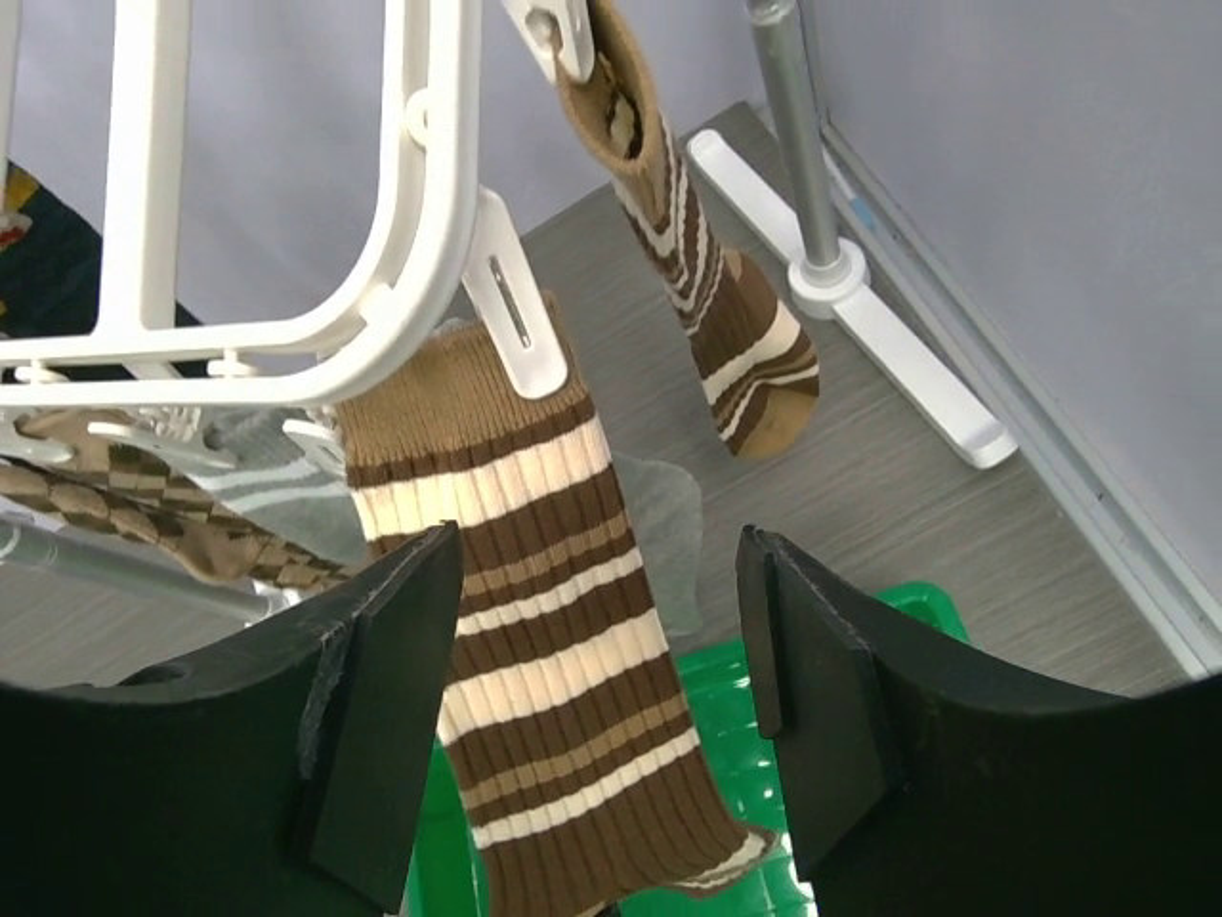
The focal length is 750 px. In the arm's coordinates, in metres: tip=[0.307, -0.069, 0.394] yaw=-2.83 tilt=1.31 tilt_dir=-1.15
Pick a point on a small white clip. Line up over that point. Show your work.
Small white clip: pixel (163, 430)
Going straight down, the gripper lands at: (827, 713)
Gap right in the picture ≈ -0.166 m
Gap up in the picture ≈ 0.062 m
Picture right, in the arm's axes = (cos(yaw), sin(yaw)) = (cos(-2.83), sin(-2.83)) = (-0.952, -0.307)
Picture up, in the arm's axes = (-sin(yaw), cos(yaw)) = (0.307, -0.952)
Move = gap right * picture right + gap up * picture up = -0.166 * (-0.952, -0.307) + 0.062 * (0.307, -0.952) = (0.177, -0.008) m
Goal = tip + move = (0.307, -0.069) + (0.177, -0.008) = (0.484, -0.077) m
Distance to move = sqrt(0.177^2 + (-0.008)^2) = 0.177 m
Lined up before moving (within 0.02 m)? 0.177 >= 0.02, so no
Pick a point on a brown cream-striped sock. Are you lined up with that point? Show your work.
Brown cream-striped sock: pixel (592, 803)
Going straight down, the gripper lands at: (827, 713)
Gap right in the picture ≈ -0.042 m
Gap up in the picture ≈ -0.048 m
Picture right, in the arm's axes = (cos(yaw), sin(yaw)) = (cos(-2.83), sin(-2.83)) = (-0.952, -0.307)
Picture up, in the arm's axes = (-sin(yaw), cos(yaw)) = (0.307, -0.952)
Move = gap right * picture right + gap up * picture up = -0.042 * (-0.952, -0.307) + (-0.048) * (0.307, -0.952) = (0.025, 0.059) m
Goal = tip + move = (0.307, -0.069) + (0.025, 0.059) = (0.332, -0.010) m
Distance to move = sqrt(0.025^2 + 0.059^2) = 0.064 m
Lined up (within 0.02 m)? 0.064 >= 0.02, so no
